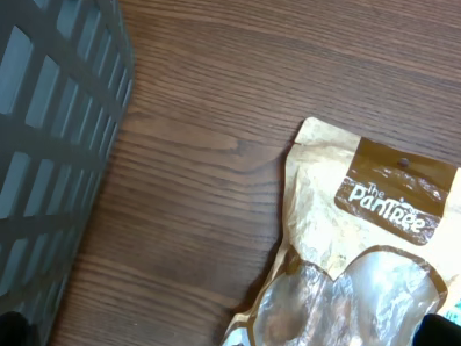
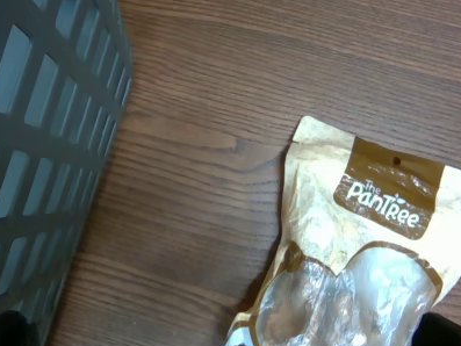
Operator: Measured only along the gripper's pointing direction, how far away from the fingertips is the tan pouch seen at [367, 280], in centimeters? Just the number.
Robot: 14.8
